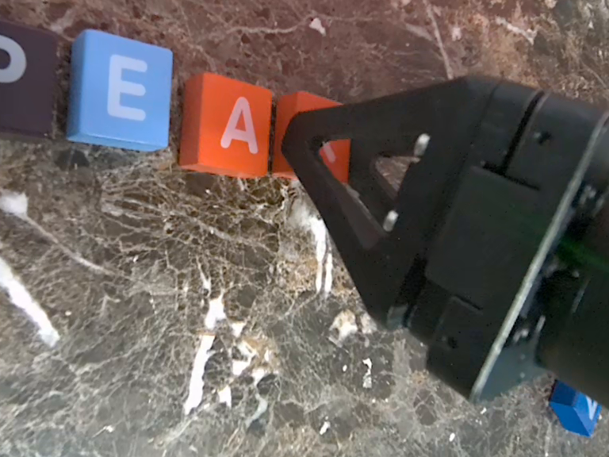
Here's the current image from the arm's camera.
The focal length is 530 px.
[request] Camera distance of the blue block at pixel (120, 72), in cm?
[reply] 16.4 cm
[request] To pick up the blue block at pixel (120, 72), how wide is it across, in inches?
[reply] 1.2 in
